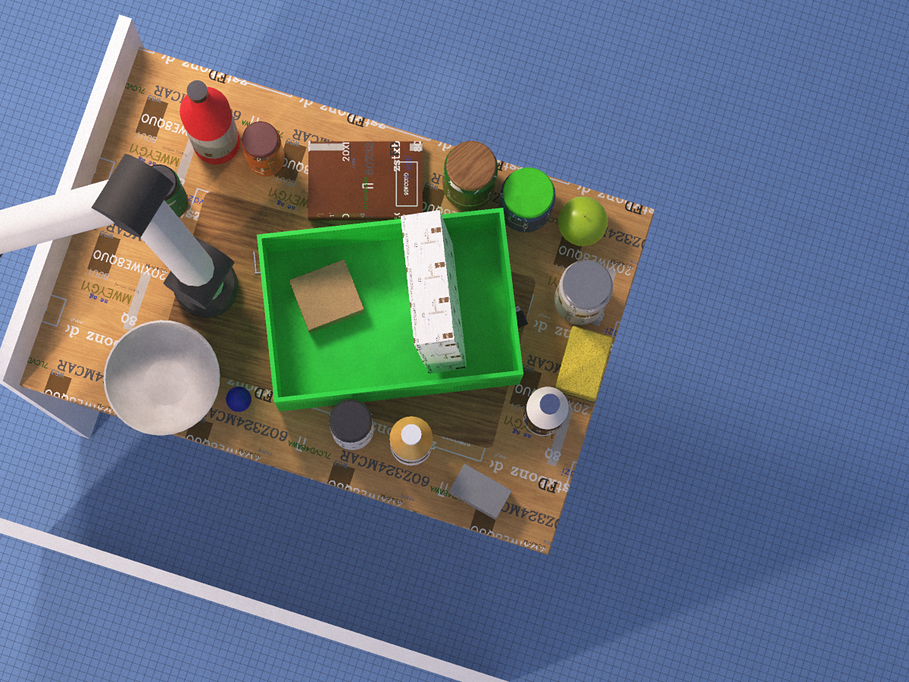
Find the distance between the bottle seen at (545, 411) and the camera. Use meters. Tell me briefly.
That's 3.05 m.
Report the depth value at the box seen at (326, 296). Use meters. Tell me briefly.
The camera is 3.19 m from the box seen at (326, 296).
Depth ordering question: the surface at (319, 65) in front of the jar seen at (263, 148) relative to the camera?
Nope.
distance the can seen at (351, 424) and the bottle seen at (545, 411)
Use meters. Tell me briefly.
My estimate is 0.29 m.
